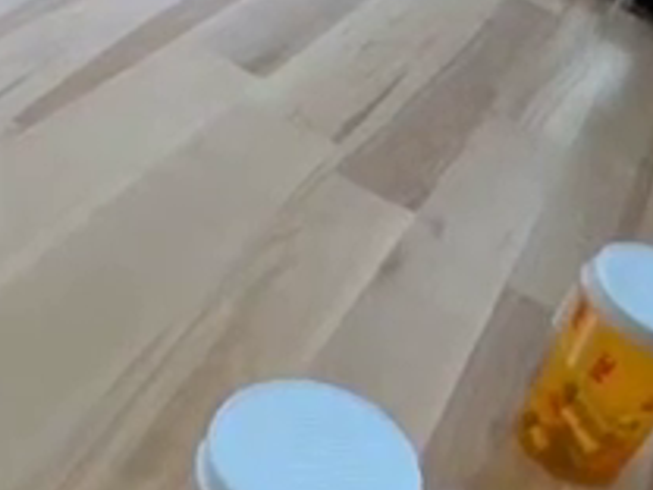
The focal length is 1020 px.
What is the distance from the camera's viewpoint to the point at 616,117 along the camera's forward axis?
551mm

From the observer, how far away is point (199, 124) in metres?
0.42

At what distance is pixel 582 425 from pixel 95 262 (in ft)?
0.53

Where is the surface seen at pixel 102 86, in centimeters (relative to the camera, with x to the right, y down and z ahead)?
(-8.8, -6.1, 42.1)

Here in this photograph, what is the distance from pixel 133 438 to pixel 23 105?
165 millimetres

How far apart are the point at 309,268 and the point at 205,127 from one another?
8.8cm

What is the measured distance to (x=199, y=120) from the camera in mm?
422

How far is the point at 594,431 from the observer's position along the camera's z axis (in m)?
0.30

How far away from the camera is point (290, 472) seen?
196 mm

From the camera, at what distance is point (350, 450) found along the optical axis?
20.6cm

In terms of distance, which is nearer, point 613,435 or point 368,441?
point 368,441

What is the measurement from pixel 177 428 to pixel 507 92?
12.21 inches

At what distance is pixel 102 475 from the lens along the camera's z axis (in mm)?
266

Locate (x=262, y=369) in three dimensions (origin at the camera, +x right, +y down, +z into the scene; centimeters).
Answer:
(-2.0, 3.9, 31.6)

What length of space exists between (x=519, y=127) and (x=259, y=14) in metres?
0.14

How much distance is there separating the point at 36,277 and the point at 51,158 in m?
0.07

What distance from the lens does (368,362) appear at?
332mm

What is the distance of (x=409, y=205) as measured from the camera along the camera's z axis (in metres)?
0.42

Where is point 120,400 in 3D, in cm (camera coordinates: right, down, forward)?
(-5.8, 4.4, 28.9)
